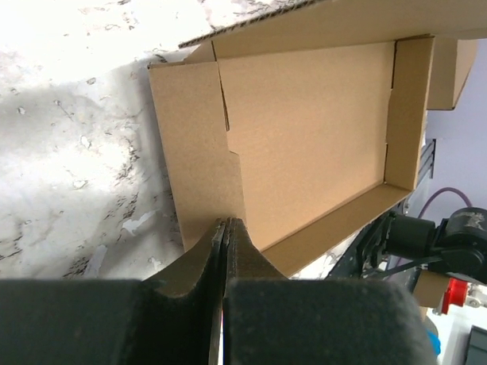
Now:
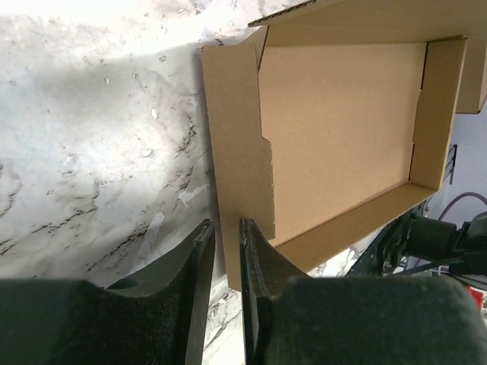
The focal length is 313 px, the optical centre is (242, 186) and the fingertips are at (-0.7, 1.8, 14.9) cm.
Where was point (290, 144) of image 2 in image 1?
[249, 159]
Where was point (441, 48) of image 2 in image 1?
[409, 46]
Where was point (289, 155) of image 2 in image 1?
[249, 170]
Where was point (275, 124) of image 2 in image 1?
[233, 138]
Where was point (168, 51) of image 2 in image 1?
[97, 72]
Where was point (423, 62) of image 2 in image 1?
[393, 61]
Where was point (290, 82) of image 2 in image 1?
[245, 95]
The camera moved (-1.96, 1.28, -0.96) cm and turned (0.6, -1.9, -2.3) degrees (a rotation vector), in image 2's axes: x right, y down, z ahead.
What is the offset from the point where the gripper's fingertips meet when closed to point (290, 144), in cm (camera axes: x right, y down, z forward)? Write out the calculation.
Same point in image 1: (249, 159)
Lens distortion: small
With the camera's turn undone = (249, 159) rotated by (-0.6, 1.9, 2.3) degrees = (260, 163)
Parallax in x = 260 - 290 = -30 px
Pixels from centre = 260 - 242 = 18 px
Depth = (focal length * move right - pixels from centre * move ahead) / parallax = (313 * (-1.96) - 18 * (-0.96)) / (-30) = (-613.48 - (-17.28)) / (-30) = -596.2 / (-30) = 19.9 cm
Right of the camera = (x - centre x) * depth / focal length = (290 - 242) * 19.9 / 313 = 3.1 cm
Down from the camera = (y - centre y) * depth / focal length = (144 - 186) * 19.9 / 313 = -2.7 cm
From the fingertips = (right, down, depth) - fingertips = (3.1, -2.7, 19.9) - (-0.7, 1.8, 14.9) = (3.8, -4.5, 5.0) cm
Would the fingertips close on that exact spot? no
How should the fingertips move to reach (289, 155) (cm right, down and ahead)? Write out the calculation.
Same point in image 1: (249, 170)
Lens distortion: small
With the camera's turn undone = (249, 170) rotated by (-0.6, 1.9, 2.3) degrees = (260, 174)
Parallax in x = 260 - 289 = -29 px
Pixels from centre = 260 - 242 = 18 px
Depth = (focal length * move right - pixels from centre * move ahead) / parallax = (313 * (-1.96) - 18 * (-0.96)) / (-29) = (-613.48 - (-17.28)) / (-29) = -596.2 / (-29) = 20.6 cm
Right of the camera = (x - centre x) * depth / focal length = (289 - 242) * 20.6 / 313 = 3.1 cm
Down from the camera = (y - centre y) * depth / focal length = (155 - 186) * 20.6 / 313 = -2.0 cm
From the fingertips = (right, down, depth) - fingertips = (3.1, -2.0, 20.6) - (-0.7, 1.8, 14.9) = (3.8, -3.8, 5.7) cm
Would the fingertips close on that exact spot? no
